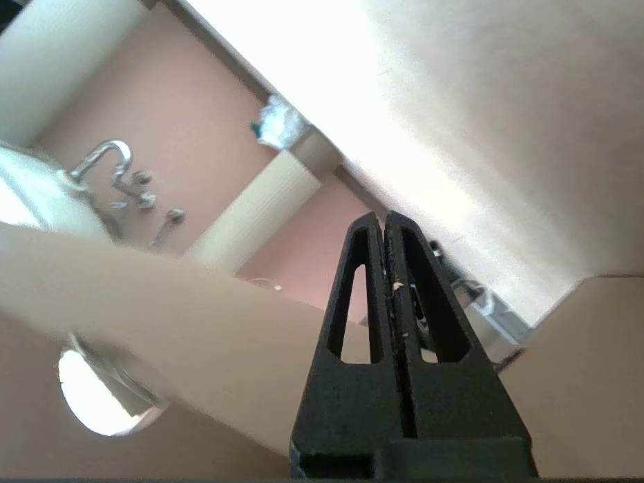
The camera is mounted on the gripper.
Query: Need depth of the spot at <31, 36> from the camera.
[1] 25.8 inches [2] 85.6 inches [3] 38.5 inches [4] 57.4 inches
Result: 4
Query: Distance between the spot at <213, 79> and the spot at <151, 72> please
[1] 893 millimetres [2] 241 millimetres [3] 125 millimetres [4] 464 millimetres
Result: 2
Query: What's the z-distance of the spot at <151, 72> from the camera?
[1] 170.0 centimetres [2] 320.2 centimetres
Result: 1
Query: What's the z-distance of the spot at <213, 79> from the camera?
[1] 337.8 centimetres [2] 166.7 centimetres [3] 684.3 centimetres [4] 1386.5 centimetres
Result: 2
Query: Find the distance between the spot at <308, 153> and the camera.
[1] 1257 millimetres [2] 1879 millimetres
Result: 1
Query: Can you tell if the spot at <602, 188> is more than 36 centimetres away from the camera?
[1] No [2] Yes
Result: 1
